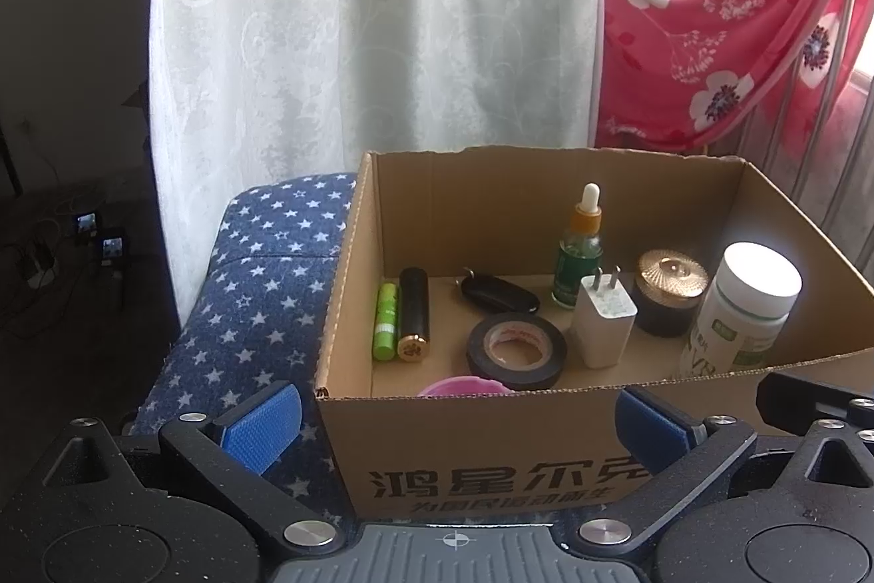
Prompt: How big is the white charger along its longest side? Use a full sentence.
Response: The longest visible dimension of the white charger is 6.7 cm.

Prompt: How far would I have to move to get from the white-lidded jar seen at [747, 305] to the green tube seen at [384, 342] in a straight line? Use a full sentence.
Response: Measured point to point, the white-lidded jar seen at [747, 305] and the green tube seen at [384, 342] are 22.4 cm apart.

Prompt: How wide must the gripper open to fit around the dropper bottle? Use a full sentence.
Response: To grasp the dropper bottle, the gripper must open about 3.1 cm.

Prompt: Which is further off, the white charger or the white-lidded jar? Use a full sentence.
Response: Of the white charger and the white-lidded jar, the more remote from the camera is the white charger.

